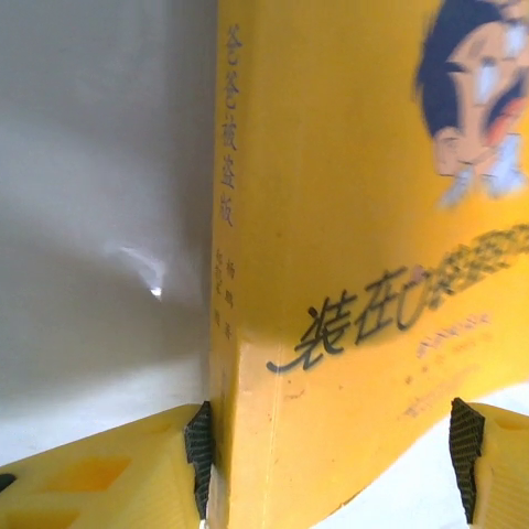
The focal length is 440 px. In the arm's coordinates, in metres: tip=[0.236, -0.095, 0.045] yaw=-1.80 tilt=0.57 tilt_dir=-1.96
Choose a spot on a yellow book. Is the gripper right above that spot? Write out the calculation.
Yellow book: at (417, 220)
Going straight down, the gripper lands at: (324, 411)
Offset right in the image ≈ 0.027 m
Offset up in the image ≈ 0.038 m
Image right, in the arm's axes = (cos(yaw), sin(yaw)) = (cos(-1.80), sin(-1.80)) = (-0.227, -0.974)
Image up, in the arm's axes = (-sin(yaw), cos(yaw)) = (0.974, -0.227)
Move = offset right · image right + offset up · image up = 0.027 · (-0.227, -0.974) + 0.038 · (0.974, -0.227) = (0.031, -0.035) m
New position = tip + move = (0.236, -0.095) + (0.031, -0.035) = (0.267, -0.130) m
Length of the move = √(0.031² + (-0.035)²) = 0.047 m
Lined up (within 0.02 m)? 0.047 ≥ 0.02, so no
